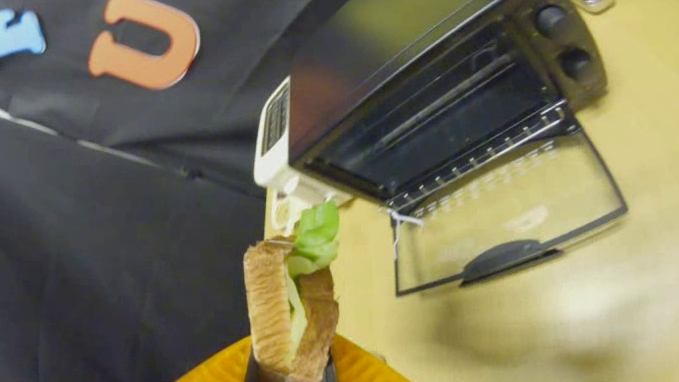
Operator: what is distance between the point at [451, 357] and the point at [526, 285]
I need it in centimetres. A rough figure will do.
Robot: approximately 12 centimetres
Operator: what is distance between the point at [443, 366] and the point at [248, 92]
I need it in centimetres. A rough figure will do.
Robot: approximately 76 centimetres
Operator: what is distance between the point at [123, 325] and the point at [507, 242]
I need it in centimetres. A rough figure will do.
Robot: approximately 92 centimetres
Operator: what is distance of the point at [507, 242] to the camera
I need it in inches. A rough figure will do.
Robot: approximately 12 inches
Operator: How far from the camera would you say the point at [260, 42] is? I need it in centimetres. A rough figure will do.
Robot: approximately 65 centimetres
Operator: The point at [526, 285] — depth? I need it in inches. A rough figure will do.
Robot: approximately 11 inches
